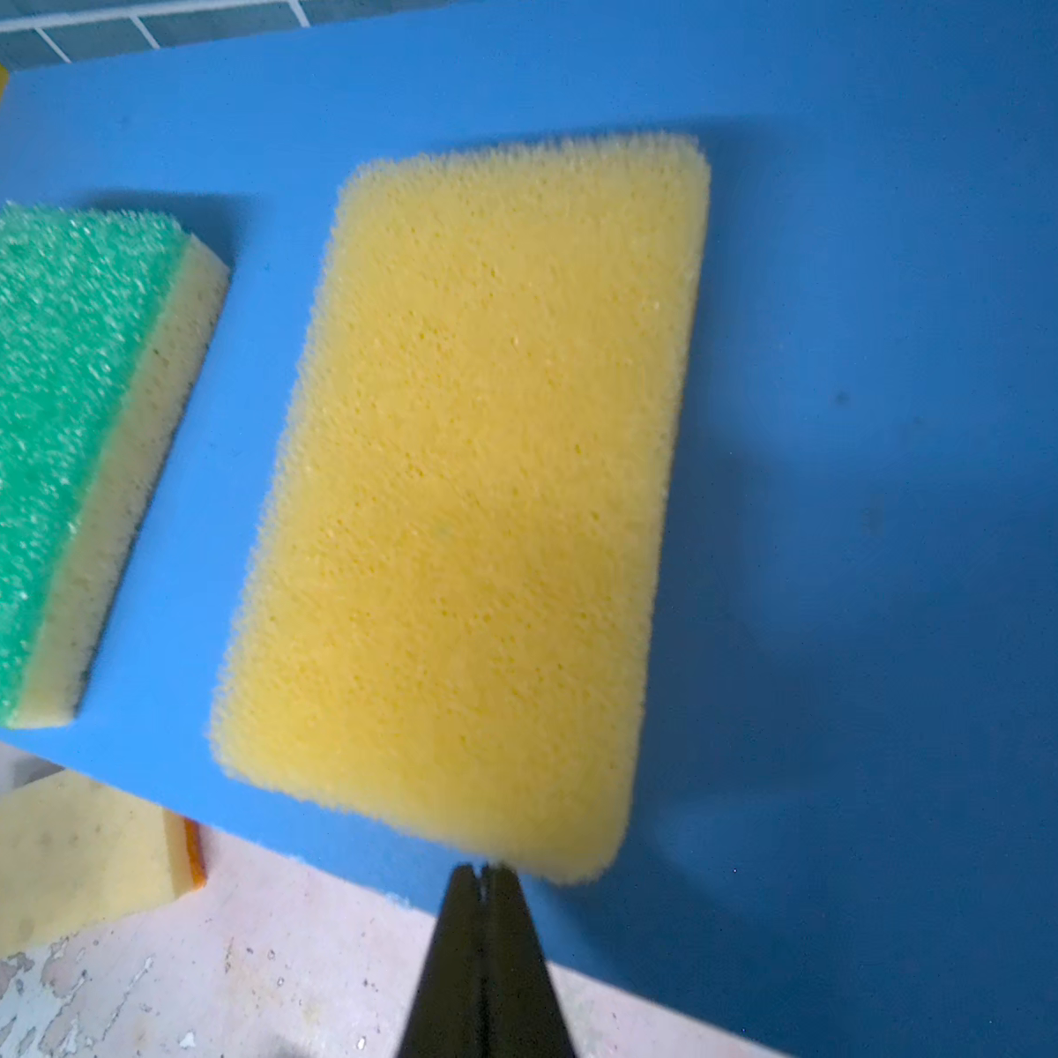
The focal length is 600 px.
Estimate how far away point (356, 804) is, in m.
0.094
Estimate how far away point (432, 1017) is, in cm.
6.5
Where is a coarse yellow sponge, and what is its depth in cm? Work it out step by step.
Location: (466, 495)
Edges: (411, 833), (508, 148)
Span in the image = √((508 - 411)² + (833 - 148)²) = 692 px
Real span ≈ 11.1 cm
Distance = focal length · real span / span in the image = 600 · 11.1 / 692 = 9.6 cm
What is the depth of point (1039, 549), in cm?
9.4
